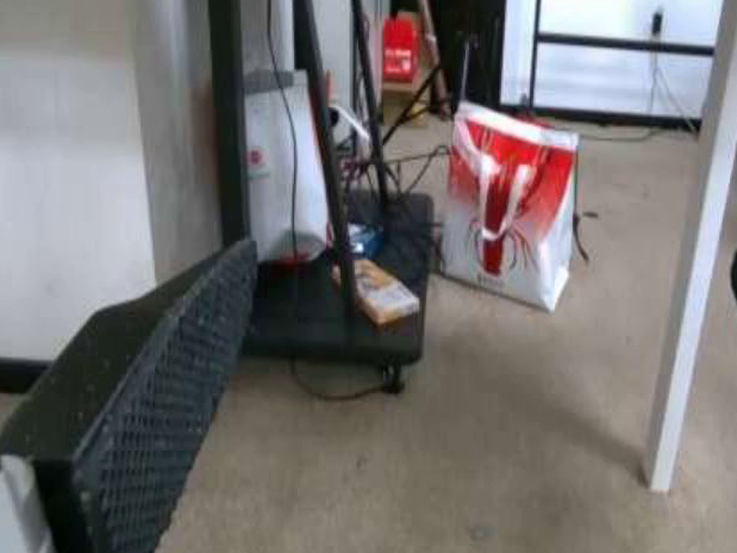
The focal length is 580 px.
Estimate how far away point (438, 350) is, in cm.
116.5
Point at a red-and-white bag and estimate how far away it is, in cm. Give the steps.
Location: (510, 209)
Edges: (448, 201), (573, 212)
Apparent span = √((573 - 448)² + (212 - 201)²) = 125 px
True span ≈ 28.8 cm
Depth = focal length · true span / apparent span = 580 · 28.8 / 125 = 133.6 cm
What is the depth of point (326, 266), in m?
1.241
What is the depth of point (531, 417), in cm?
101.9
